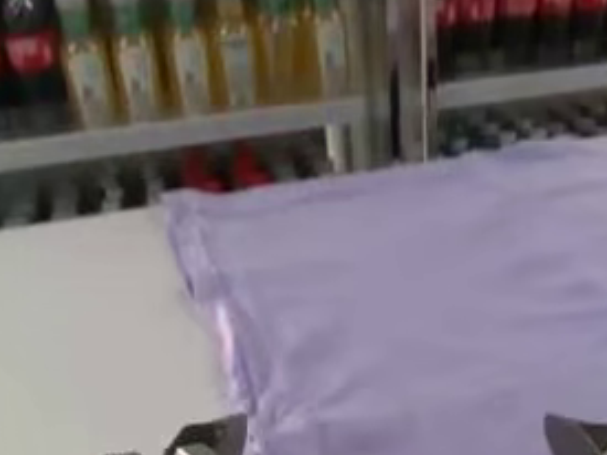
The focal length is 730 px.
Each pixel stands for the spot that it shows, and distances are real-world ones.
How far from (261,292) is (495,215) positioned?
19.5 cm

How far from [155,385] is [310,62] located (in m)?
0.836

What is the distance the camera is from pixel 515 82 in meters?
1.206

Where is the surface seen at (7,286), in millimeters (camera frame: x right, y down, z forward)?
(-196, 39, 497)

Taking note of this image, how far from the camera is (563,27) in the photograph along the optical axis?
1217mm

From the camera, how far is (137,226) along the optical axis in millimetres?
572

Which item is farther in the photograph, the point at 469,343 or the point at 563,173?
the point at 563,173

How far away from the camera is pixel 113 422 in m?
0.359

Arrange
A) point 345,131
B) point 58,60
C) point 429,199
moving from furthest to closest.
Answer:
point 345,131
point 58,60
point 429,199

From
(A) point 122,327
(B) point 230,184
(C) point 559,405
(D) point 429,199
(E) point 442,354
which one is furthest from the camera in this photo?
(B) point 230,184

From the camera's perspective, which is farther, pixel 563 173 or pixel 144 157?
pixel 144 157

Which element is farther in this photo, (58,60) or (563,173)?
(58,60)

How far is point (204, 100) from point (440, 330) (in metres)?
0.784

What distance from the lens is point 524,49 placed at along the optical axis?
3.997 ft

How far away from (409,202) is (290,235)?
10.4 centimetres

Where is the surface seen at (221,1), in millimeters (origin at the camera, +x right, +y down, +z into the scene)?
(-117, -329, 1084)

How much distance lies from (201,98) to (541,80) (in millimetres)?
567

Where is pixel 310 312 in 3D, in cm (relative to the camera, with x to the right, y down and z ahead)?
(0.5, 5.1, 43.6)

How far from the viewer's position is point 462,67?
1.208 metres

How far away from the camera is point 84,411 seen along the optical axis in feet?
1.209

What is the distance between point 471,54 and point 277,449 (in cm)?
100.1

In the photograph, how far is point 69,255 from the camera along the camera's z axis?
0.537 m

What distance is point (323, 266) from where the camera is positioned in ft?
1.602
